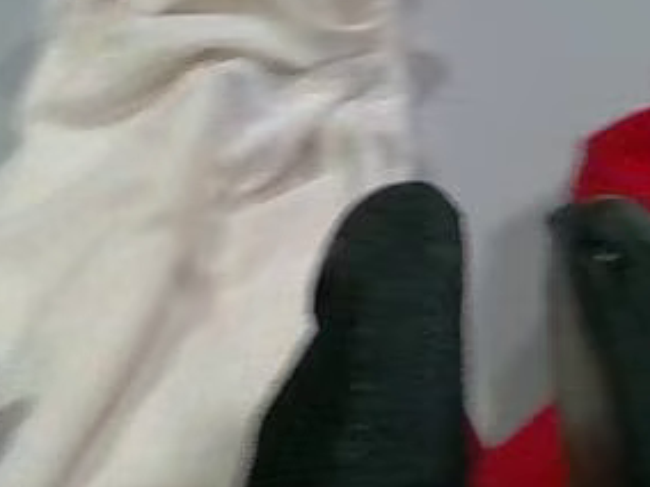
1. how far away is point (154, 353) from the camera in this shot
I'd estimate 24cm.
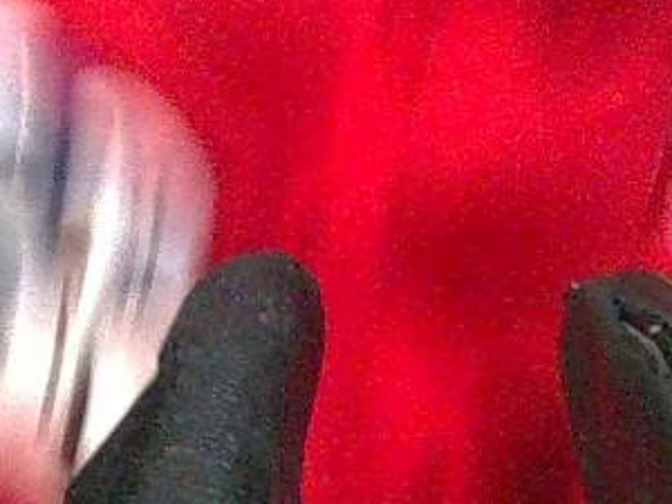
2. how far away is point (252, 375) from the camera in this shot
I'd estimate 7cm.
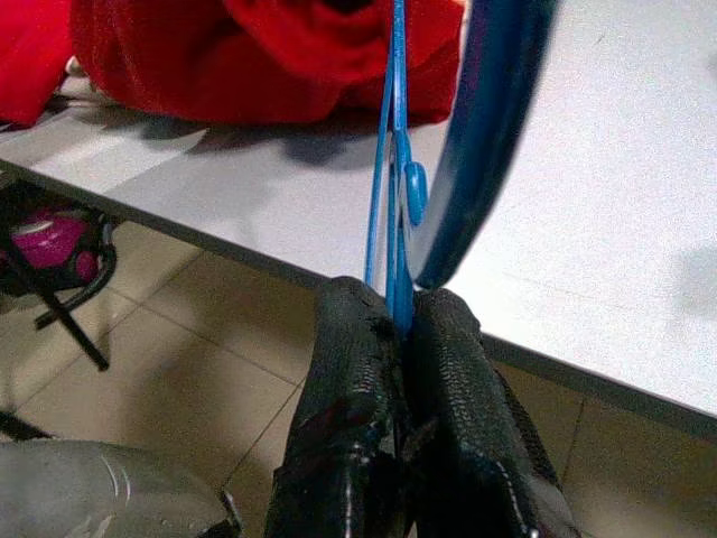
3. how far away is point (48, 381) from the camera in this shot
I'd estimate 109cm.
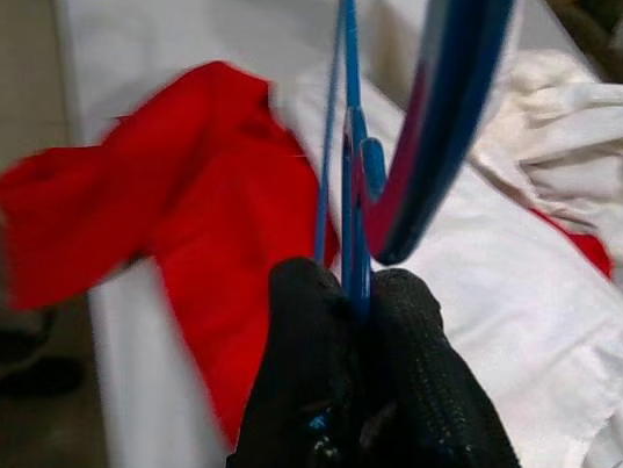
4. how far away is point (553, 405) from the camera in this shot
I'd estimate 28cm.
